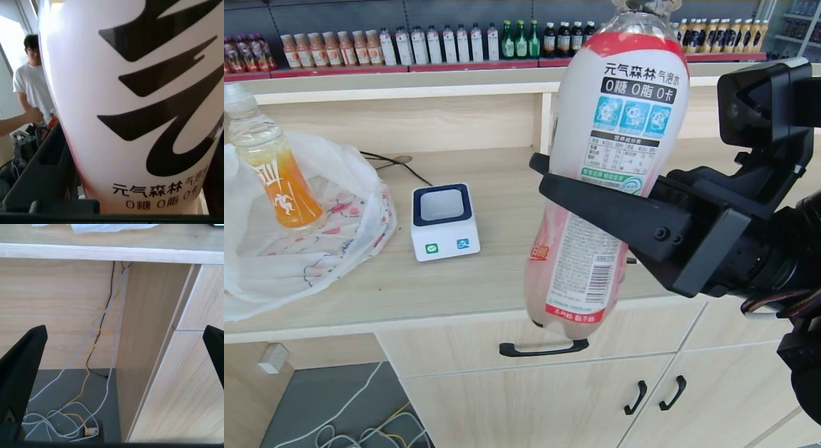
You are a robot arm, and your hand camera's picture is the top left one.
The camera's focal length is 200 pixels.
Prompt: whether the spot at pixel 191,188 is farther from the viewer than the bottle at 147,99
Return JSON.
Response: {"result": true}

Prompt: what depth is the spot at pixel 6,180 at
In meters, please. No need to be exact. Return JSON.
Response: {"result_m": 0.50}

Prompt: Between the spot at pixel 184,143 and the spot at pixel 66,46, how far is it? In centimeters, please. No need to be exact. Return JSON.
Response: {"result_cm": 5}

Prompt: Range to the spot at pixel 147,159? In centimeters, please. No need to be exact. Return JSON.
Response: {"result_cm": 7}

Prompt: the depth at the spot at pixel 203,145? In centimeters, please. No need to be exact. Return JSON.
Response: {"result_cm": 7}

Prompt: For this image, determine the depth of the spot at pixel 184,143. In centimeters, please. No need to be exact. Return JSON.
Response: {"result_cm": 6}

